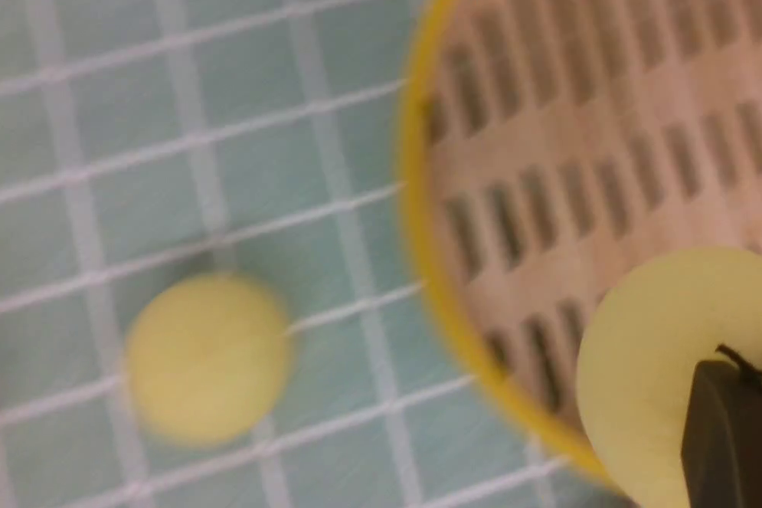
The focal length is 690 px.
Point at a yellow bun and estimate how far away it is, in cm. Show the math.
Position in the image: (210, 355)
Edge pixels: (208, 275), (208, 445)
Size in the image = 445 − 275 = 170 px
Physical size ≈ 5.8 cm
Depth = focal length × physical size ÷ size in the image = 690 × 5.8 ÷ 170 = 23.5 cm
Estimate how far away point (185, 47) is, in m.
0.276
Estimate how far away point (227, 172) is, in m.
0.273
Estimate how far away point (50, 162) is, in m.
0.269
